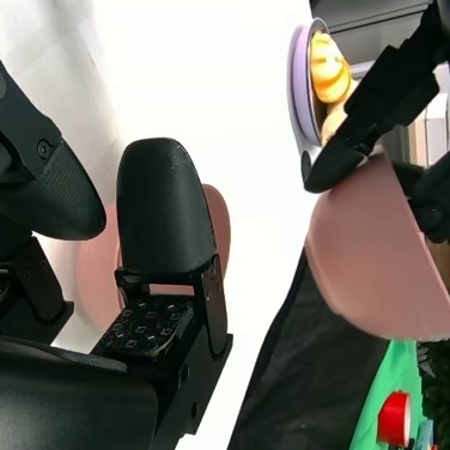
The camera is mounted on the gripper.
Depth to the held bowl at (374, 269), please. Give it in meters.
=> From the lens, the held bowl at (374, 269) is about 0.268m away.
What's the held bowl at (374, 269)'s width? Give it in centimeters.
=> From the image, the width of the held bowl at (374, 269) is estimated at 7.0cm.
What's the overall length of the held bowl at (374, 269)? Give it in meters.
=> The actual length of the held bowl at (374, 269) is close to 0.101m.
